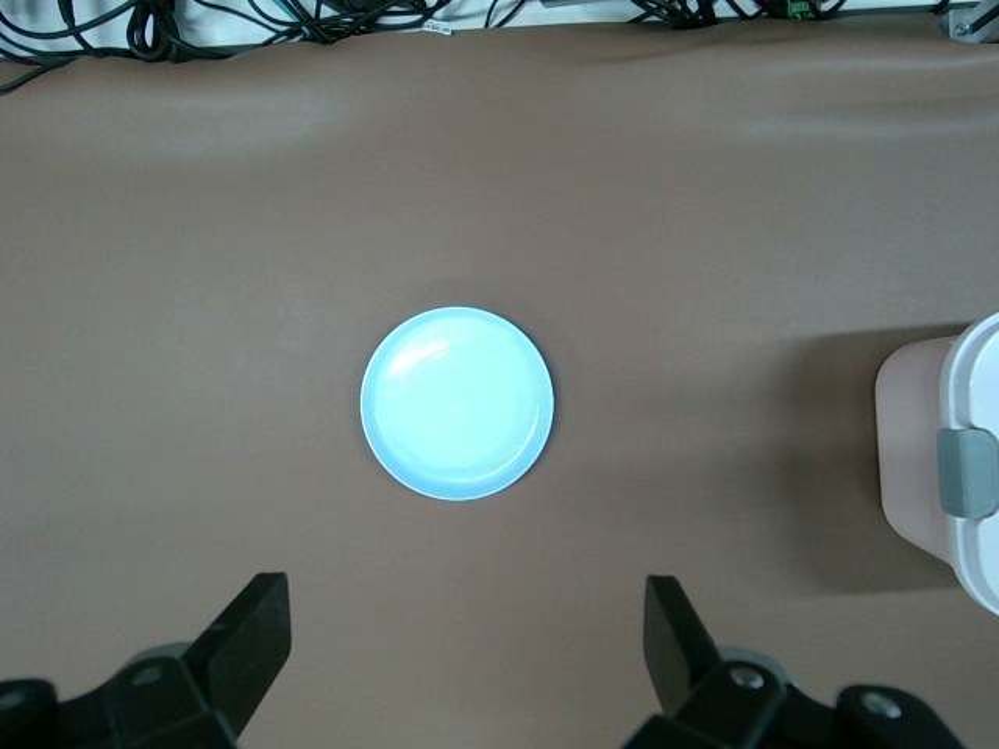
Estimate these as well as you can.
Please say if the blue plate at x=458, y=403 is on the left or right of the tool. Use a full sentence. -> Aligning the TCP with the blue plate requires a shift to the left.
Before grasping the white box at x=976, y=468, does the gripper need to go left? -> no
Along the approach direction, how far must the gripper still advance to reach the white box? No need to be exact. Use a full sentence. -> Only counting the approach direction, the white box is forward of the fingertip plane by 267 mm.
